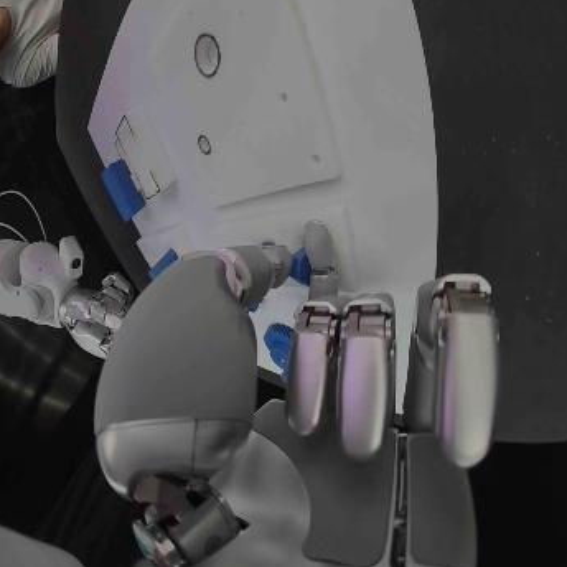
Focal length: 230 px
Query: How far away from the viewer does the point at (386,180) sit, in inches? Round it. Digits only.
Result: 4
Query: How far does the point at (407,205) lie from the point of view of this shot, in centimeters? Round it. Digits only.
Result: 11
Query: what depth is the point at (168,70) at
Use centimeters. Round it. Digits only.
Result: 12
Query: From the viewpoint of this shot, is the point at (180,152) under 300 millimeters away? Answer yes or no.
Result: Yes
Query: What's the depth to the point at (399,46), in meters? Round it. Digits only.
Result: 0.07
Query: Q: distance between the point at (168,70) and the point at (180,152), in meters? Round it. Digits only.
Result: 0.06
